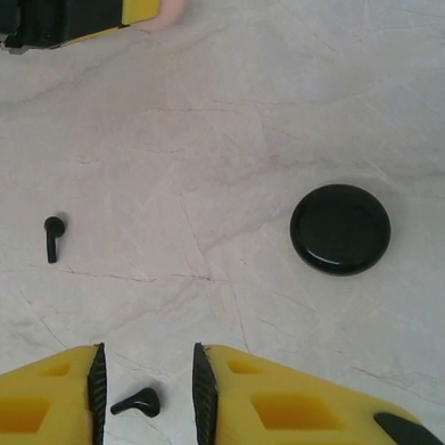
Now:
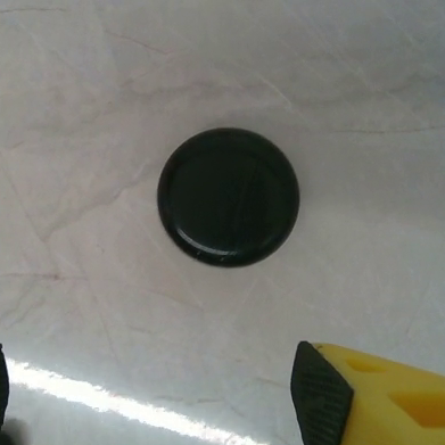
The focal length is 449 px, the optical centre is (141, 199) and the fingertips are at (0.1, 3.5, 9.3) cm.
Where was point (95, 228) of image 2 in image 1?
[241, 247]
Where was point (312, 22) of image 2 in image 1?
[402, 128]
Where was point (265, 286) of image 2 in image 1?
[363, 297]
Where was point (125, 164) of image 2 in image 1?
[267, 207]
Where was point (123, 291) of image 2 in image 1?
[256, 293]
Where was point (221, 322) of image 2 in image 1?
[328, 322]
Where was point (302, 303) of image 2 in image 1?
[391, 312]
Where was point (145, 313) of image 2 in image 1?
[270, 310]
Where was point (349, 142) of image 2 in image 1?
[429, 203]
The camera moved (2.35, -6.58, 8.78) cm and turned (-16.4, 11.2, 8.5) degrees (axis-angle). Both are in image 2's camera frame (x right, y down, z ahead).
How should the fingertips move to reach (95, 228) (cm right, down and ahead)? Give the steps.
In image 1: (241, 247)
Lens distortion: small
Corrected for the turn = (241, 247) rotated by (16.4, -11.2, -8.5) degrees = (148, 109)
Shift in y = 109 - 228 = -119 px
Pixels from centre = 109 - 199 = -90 px
Depth = (focal length * move down - pixels from centre * move ahead) / shift = (449 * (-6.58) - (-90) * 8.78) / (-119) = (-2954.42 - (-790.2)) / (-119) = -2164.22 / (-119) = 18.2 cm
Right of the camera = (x - centre x) * depth / focal length = (95 - 141) * 18.2 / 449 = -1.9 cm
Down from the camera = (y - centre y) * depth / focal length = (228 - 199) * 18.2 / 449 = 1.2 cm
Offset = (right, down, depth) - fingertips = (-1.9, 1.2, 18.2) - (0.1, 3.5, 9.3) = (-2.0, -2.3, 8.9) cm
If I closed now, would that point be between the fingertips? no
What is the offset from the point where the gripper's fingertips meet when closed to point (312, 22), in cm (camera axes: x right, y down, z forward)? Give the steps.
In image 1: (402, 128)
Lens distortion: small
Corrected for the turn = (402, 128) rotated by (16.4, -11.2, -8.5) degrees = (292, -34)
Shift in y = -34 - 22 = -56 px
Pixels from centre = -34 - 199 = -233 px
Depth = (focal length * move down - pixels from centre * move ahead) / shift = (449 * (-6.58) - (-233) * 8.78) / (-56) = (-2954.42 - (-2045.74)) / (-56) = -908.68 / (-56) = 16.2 cm
Right of the camera = (x - centre x) * depth / focal length = (312 - 141) * 16.2 / 449 = 6.2 cm
Down from the camera = (y - centre y) * depth / focal length = (22 - 199) * 16.2 / 449 = -6.4 cm
Offset = (right, down, depth) - fingertips = (6.2, -6.4, 16.2) - (0.1, 3.5, 9.3) = (6.1, -9.9, 6.9) cm
If I closed now, would that point be between the fingertips? no
